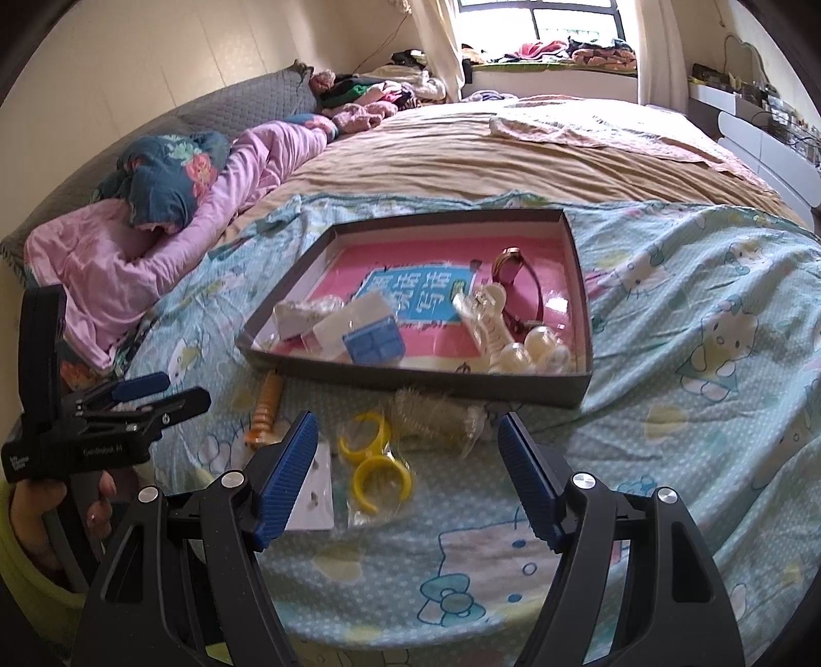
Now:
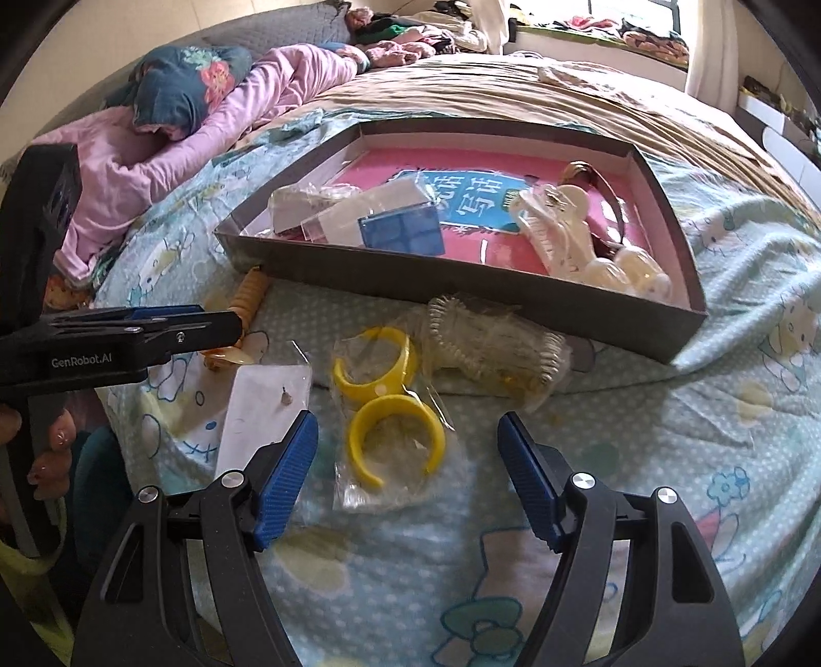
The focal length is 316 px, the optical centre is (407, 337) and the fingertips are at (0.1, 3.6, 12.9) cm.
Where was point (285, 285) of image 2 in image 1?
[295, 382]
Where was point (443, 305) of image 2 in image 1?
[404, 394]
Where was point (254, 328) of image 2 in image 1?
[279, 416]
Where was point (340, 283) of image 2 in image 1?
[336, 380]
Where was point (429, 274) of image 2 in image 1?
[394, 375]
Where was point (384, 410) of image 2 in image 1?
[372, 465]
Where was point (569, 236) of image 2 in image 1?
[491, 327]
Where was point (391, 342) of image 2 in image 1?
[373, 422]
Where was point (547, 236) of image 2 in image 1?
[476, 329]
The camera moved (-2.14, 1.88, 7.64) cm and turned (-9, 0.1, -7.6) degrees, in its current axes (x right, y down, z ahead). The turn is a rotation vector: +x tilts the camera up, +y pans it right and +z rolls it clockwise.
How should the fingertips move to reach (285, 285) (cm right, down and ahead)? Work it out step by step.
In image 1: (295, 382)
Lens distortion: too large to triangulate
Estimated depth ≈ 19.3 cm
Right of the camera ≈ -8.0 cm
Down from the camera ≈ -3.4 cm
From the fingertips = (right, down, depth) − fingertips = (-8.0, -3.4, 19.3) − (0.1, 3.6, 12.9) = (-8.1, -7.0, 6.4) cm
Is that point where the fingertips would close? no
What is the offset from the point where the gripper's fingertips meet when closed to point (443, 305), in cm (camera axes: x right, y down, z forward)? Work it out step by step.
In image 1: (404, 394)
Lens distortion: small
Without the rotation = (404, 394) rotated by (9, -0.1, 7.6) degrees = (399, 343)
Parallax in x = 399 − 443 = -44 px
Pixels from centre = 399 − 407 = -8 px
Depth = (focal length × move right − pixels from centre × move ahead) / parallax = (316 × (-2.14) − (-8) × 7.64) / (-44) = (-676.24 − (-61.12)) / (-44) = -615.12 / (-44) = 14.0 cm
Right of the camera = (x − centre x) × depth / focal length = (443 − 407) × 14.0 / 316 = 1.6 cm
Down from the camera = (y − centre y) × depth / focal length = (305 − 337) × 14.0 / 316 = -1.4 cm
From the fingertips = (right, down, depth) − fingertips = (1.6, -1.4, 14.0) − (0.1, 3.6, 12.9) = (1.5, -5.0, 1.1) cm
Is that point where the fingertips would close? no
